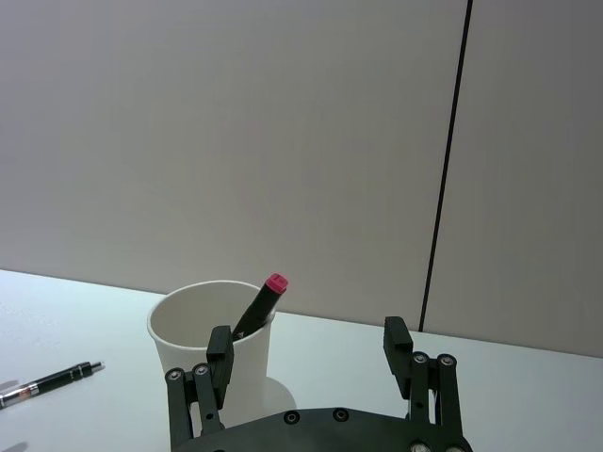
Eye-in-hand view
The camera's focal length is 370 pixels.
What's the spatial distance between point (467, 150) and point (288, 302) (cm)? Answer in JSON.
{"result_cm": 26.6}
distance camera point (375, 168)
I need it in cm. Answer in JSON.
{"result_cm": 37.9}
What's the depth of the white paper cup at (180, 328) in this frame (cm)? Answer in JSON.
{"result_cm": 28.4}
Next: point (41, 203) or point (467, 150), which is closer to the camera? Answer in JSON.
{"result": "point (467, 150)"}
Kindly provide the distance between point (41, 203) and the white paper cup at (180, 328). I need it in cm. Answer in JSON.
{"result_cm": 35.5}
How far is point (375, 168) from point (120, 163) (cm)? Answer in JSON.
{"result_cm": 30.5}
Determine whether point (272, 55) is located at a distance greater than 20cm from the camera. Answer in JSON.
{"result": true}
